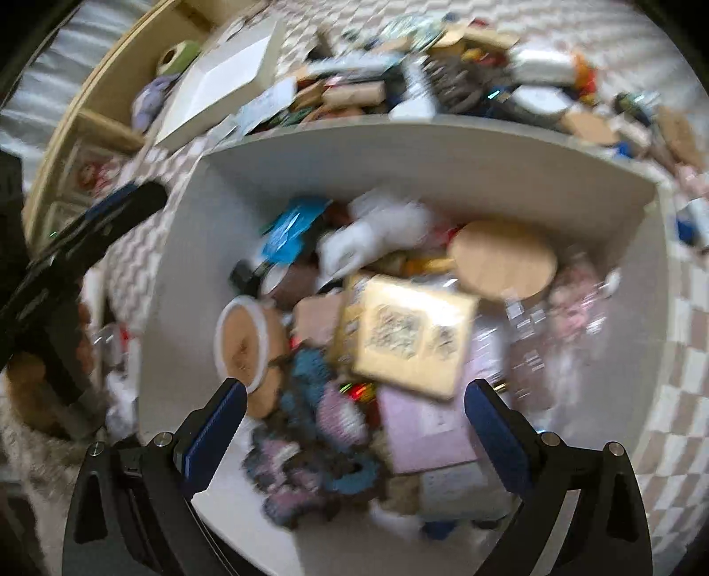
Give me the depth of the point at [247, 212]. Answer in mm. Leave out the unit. 247
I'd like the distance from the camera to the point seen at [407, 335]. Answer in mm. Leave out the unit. 143
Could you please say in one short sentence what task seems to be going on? Small mixed objects seem to be being picked from or sorted into a bin.
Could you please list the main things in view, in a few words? Gripper jaws, a pale bin, assorted small items, a checked cloth
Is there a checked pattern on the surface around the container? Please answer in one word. Yes
